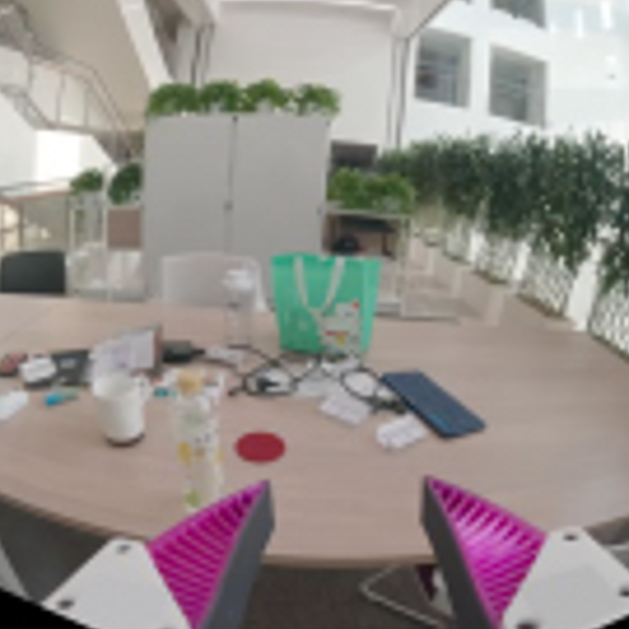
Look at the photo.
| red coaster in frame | Yes |
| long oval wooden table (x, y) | column 524, row 379 |
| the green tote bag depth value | 3 ft |
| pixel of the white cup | column 128, row 403 |
